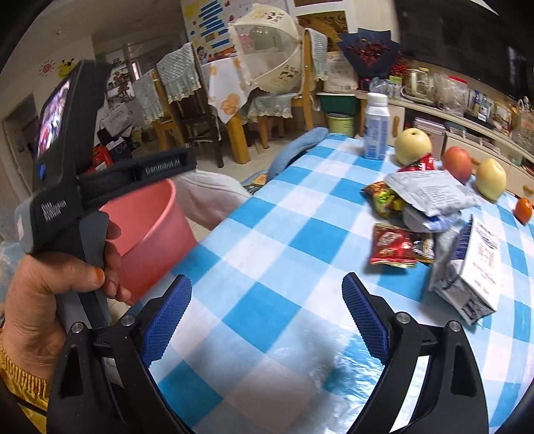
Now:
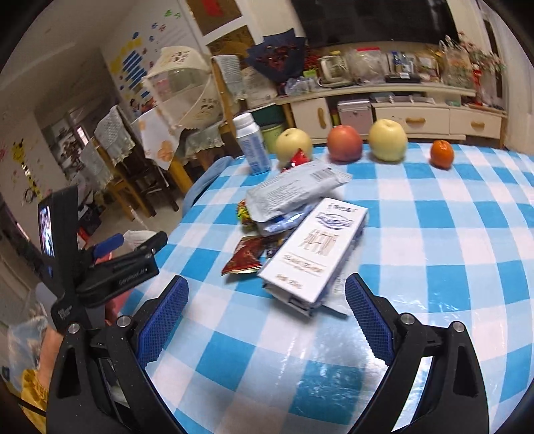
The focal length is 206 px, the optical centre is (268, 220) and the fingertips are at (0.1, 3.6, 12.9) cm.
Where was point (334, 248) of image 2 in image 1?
[495, 265]
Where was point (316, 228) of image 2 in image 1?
[480, 242]
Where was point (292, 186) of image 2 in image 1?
[446, 190]
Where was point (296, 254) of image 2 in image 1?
[478, 263]
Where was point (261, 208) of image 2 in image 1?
[420, 200]
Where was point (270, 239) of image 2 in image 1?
[416, 236]
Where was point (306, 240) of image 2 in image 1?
[479, 251]
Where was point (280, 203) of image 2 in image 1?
[442, 203]
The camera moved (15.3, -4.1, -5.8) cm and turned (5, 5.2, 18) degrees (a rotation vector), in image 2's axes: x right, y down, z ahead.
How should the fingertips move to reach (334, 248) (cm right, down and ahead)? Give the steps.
In image 1: (495, 265)
Lens distortion: too large to triangulate
Estimated depth ~ 17.4 cm
Right of the camera ~ 5.9 cm
Down from the camera ~ 2.4 cm
From the fingertips = (right, down, depth) - fingertips = (5.9, 2.4, 17.4) - (0.1, 3.6, 12.9) = (5.8, -1.2, 4.5) cm
Between the fingers? no
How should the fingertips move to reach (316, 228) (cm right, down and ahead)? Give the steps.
In image 1: (480, 242)
Lens distortion: too large to triangulate
Estimated depth ~ 19.8 cm
Right of the camera = (x - centre x) * depth / focal length = (316 - 268) * 19.8 / 206 = 4.6 cm
Down from the camera = (y - centre y) * depth / focal length = (228 - 220) * 19.8 / 206 = 0.8 cm
From the fingertips = (right, down, depth) - fingertips = (4.6, 0.8, 19.8) - (0.1, 3.6, 12.9) = (4.5, -2.8, 6.9) cm
Between the fingers? no
